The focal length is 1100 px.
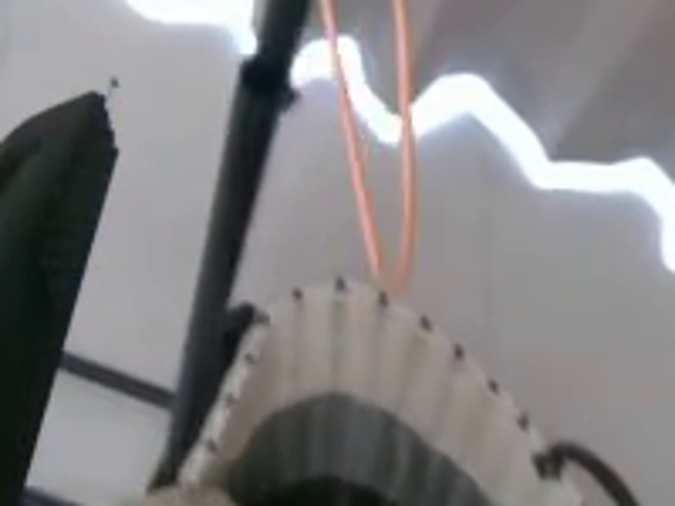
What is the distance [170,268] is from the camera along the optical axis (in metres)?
1.283

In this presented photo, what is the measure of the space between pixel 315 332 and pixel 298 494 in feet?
0.897

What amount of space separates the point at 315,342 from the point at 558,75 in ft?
2.077

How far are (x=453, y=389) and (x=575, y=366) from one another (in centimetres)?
55.6

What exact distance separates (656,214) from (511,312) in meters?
0.269

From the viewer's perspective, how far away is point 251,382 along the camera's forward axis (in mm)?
792

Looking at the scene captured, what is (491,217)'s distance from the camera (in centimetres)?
139.5

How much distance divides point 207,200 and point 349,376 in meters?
0.485

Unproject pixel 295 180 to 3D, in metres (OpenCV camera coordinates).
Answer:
(-0.048, -0.093, 1.362)

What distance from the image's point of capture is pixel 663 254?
143.7cm

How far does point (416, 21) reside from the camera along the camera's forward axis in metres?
1.311

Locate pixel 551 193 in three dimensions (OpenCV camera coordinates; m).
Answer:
(0.287, -0.080, 1.430)

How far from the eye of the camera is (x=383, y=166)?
4.562ft

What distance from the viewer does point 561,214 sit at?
55.90 inches

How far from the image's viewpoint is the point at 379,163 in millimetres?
1393

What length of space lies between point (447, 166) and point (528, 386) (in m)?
0.300

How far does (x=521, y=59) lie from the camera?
4.405 ft

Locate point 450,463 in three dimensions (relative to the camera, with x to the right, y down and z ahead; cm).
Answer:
(9.5, 17.0, 90.6)
